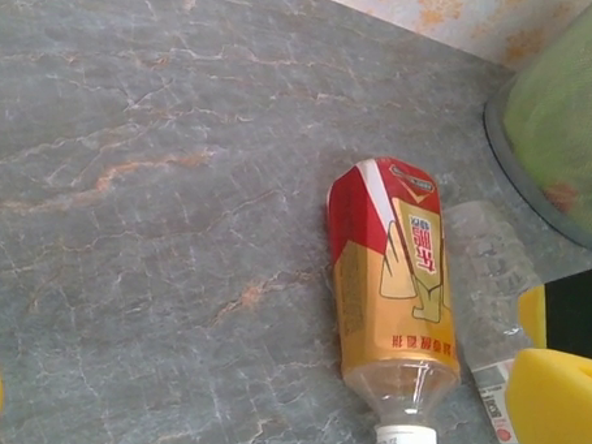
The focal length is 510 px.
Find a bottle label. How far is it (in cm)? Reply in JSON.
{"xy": [491, 378], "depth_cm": 34.5}
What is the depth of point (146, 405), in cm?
25.4
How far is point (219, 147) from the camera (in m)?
0.366
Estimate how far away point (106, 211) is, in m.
0.300
